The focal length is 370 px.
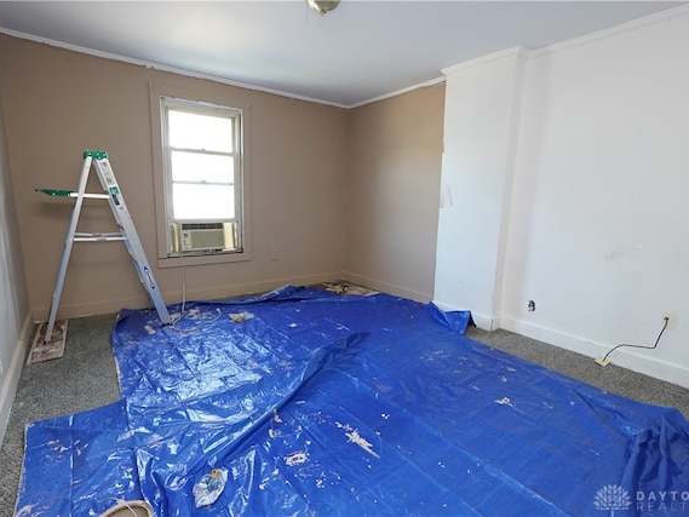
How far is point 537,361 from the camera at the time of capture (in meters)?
2.72

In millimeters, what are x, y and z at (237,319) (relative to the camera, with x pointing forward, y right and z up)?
(3324, -964, -547)

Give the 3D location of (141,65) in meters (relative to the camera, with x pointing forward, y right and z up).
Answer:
(3.38, -1.87, 1.77)

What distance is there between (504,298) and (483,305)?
202 millimetres

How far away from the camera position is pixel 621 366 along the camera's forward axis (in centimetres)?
265

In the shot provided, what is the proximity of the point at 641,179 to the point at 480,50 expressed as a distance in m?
1.53

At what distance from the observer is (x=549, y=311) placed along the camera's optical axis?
10.1ft

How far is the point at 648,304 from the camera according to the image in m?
2.53

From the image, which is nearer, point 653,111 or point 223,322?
point 653,111

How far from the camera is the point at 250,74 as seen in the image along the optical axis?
3.62 metres

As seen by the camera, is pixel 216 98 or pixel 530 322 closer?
pixel 530 322

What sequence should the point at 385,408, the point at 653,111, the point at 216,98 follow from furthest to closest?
1. the point at 216,98
2. the point at 653,111
3. the point at 385,408

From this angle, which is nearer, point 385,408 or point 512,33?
point 385,408

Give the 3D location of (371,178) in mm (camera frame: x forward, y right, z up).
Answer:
(4632, 334, 1005)

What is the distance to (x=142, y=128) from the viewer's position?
3.45 metres

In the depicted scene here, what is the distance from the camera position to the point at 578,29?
8.48 ft

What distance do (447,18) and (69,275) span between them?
12.1 ft

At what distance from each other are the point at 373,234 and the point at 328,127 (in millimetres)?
1473

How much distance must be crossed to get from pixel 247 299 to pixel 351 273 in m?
1.63

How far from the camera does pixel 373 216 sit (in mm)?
4663

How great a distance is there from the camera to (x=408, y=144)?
4.12m

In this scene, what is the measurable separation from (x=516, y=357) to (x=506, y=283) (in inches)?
32.1

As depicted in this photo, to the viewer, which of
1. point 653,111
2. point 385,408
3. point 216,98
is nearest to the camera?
point 385,408
